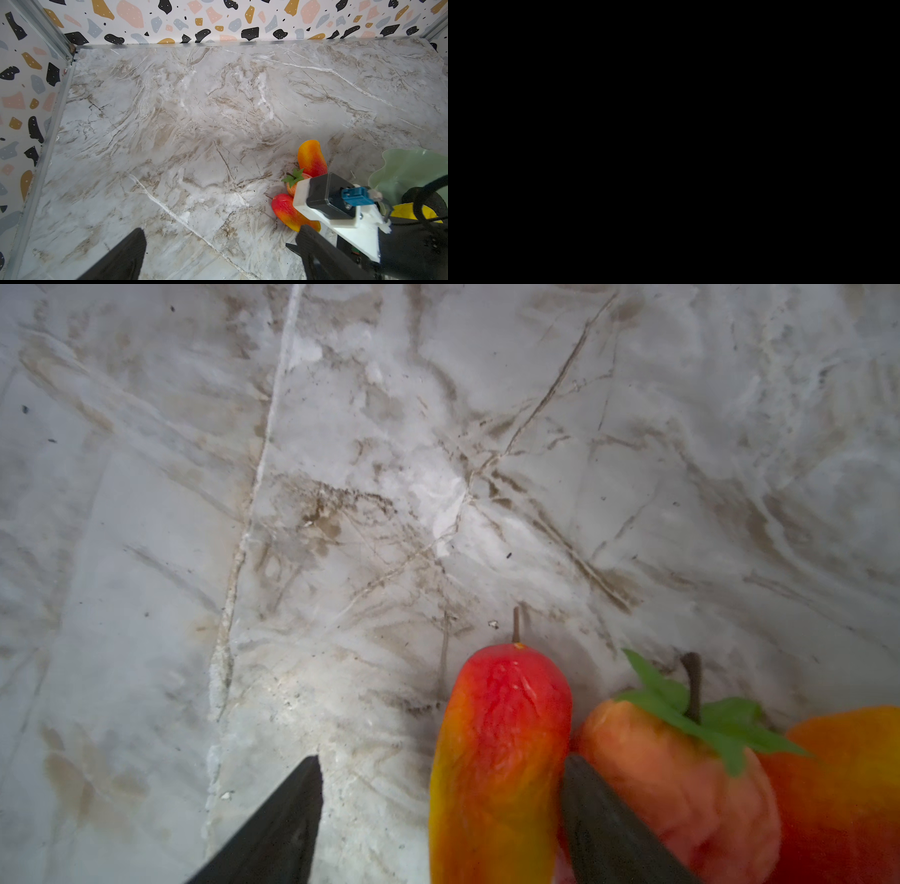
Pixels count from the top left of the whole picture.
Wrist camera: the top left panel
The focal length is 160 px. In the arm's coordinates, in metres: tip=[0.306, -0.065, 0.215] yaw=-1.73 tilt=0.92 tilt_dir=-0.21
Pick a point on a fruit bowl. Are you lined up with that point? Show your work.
Fruit bowl: at (407, 167)
Going straight down, the gripper lands at: (211, 230)
Gap right in the image ≈ 0.384 m
Gap up in the image ≈ 0.103 m
Image right, in the arm's axes = (cos(yaw), sin(yaw)) = (cos(-1.73), sin(-1.73)) = (-0.159, -0.987)
Image up, in the arm's axes = (-sin(yaw), cos(yaw)) = (0.987, -0.159)
Move = gap right · image right + gap up · image up = 0.384 · (-0.159, -0.987) + 0.103 · (0.987, -0.159) = (0.041, -0.395) m
Goal = tip + move = (0.306, -0.065) + (0.041, -0.395) = (0.347, -0.460) m
Length of the move = √(0.041² + (-0.395)²) = 0.397 m
Lined up (within 0.02 m)? 0.397 ≥ 0.02, so no
